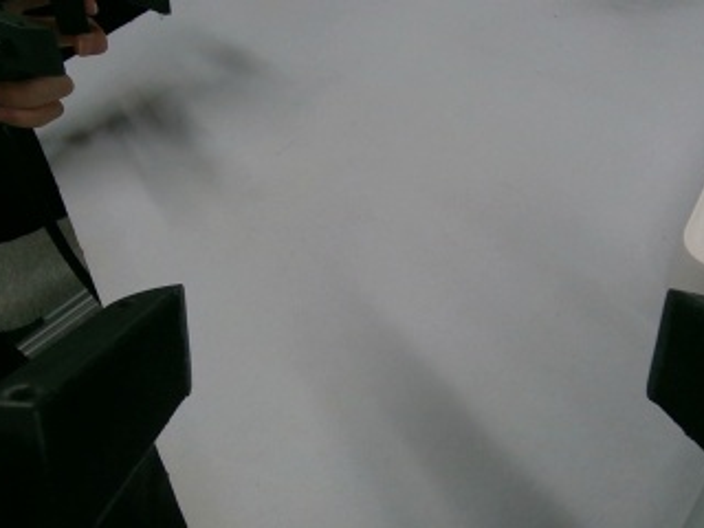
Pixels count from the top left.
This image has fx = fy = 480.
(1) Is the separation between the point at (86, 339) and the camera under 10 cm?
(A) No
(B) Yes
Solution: (B)
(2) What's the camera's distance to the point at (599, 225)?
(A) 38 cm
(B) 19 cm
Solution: (B)
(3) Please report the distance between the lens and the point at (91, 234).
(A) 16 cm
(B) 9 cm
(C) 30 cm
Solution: (C)
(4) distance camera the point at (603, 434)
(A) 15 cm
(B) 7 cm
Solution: (A)
